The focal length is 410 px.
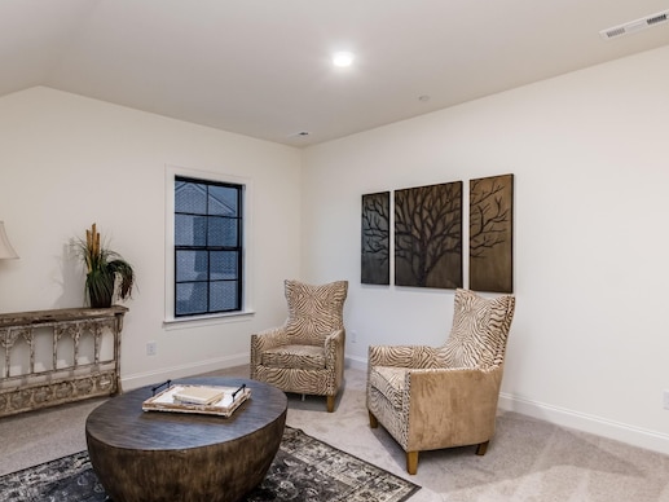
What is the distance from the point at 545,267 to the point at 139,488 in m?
3.08

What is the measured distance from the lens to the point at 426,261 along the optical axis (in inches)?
157

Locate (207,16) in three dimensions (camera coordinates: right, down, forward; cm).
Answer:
(-73, -134, 232)

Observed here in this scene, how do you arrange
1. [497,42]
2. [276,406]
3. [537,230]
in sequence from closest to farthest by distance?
[276,406]
[497,42]
[537,230]

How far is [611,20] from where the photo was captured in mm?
2498

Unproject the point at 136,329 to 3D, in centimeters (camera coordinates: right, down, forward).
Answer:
(-188, 74, 381)

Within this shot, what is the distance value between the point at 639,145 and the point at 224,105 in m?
3.22

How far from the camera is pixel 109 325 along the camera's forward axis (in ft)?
11.5

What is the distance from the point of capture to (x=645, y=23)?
8.34 feet

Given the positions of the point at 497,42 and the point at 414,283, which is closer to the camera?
the point at 497,42

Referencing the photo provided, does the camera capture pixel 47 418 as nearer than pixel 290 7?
No

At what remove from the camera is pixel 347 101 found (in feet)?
12.1

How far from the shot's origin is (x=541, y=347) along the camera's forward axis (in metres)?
3.35

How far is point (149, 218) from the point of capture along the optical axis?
3918mm

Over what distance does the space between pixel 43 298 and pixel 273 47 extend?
2679 mm

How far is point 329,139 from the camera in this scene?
193 inches

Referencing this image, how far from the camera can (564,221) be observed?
3.24 m

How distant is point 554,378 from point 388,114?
2.68 meters

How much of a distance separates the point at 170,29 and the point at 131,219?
6.35 ft

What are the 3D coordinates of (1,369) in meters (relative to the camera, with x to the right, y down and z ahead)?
(-2.53, 0.90, 2.98)

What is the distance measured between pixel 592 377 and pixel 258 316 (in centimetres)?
324

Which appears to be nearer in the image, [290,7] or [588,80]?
[290,7]

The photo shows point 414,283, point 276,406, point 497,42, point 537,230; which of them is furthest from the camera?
point 414,283
